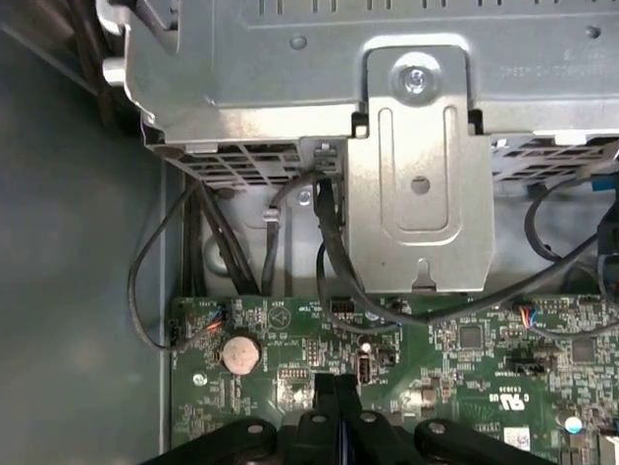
distance camera to pixel (550,283) (centimeters):
21
camera depth of pixel (302,259) (centimeters):
23
camera-to-pixel (208,59) distance (centimeters):
13
